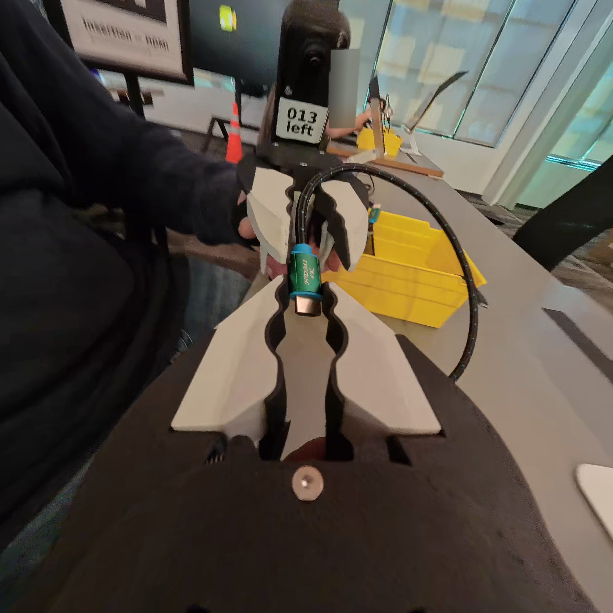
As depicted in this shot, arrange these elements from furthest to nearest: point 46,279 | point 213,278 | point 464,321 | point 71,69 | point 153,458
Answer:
point 464,321 > point 213,278 > point 71,69 > point 46,279 > point 153,458

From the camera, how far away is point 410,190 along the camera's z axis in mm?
210

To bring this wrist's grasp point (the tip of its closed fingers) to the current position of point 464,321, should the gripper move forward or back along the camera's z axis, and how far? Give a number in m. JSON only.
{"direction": "forward", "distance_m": 0.295}

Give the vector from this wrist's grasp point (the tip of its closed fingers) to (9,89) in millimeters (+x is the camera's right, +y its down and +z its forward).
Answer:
(-234, -155, 50)

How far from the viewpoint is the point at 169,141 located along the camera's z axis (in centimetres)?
30.8

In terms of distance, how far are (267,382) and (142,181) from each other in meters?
0.337

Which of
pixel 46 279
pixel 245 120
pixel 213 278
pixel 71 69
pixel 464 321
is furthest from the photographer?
pixel 245 120

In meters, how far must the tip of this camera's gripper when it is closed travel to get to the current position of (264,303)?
0.048

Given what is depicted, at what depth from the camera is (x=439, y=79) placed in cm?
381.6

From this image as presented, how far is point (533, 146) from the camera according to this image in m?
3.919

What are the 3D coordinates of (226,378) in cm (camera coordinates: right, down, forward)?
(-2.3, 2.1, 7.5)

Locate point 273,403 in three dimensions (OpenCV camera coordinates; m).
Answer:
(-0.009, 0.027, 0.071)

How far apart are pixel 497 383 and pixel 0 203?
21.16 inches

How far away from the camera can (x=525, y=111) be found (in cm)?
388.3

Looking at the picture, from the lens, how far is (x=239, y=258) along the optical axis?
5.720 feet

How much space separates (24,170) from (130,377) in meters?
0.185

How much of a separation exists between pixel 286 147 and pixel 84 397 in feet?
0.870

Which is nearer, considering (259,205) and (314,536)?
(314,536)

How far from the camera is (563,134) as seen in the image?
12.070 feet

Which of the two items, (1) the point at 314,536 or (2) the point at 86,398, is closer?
(1) the point at 314,536

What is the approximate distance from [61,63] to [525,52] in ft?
18.629

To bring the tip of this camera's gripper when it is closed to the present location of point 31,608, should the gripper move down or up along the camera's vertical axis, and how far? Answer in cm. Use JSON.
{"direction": "down", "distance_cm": 6.0}

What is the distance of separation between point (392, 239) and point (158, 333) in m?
0.451

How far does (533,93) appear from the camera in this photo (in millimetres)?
3756

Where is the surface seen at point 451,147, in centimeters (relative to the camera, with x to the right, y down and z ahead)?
(240.8, -263.5, 425.9)

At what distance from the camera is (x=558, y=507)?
0.243 m

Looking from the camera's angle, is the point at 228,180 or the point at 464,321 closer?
the point at 228,180
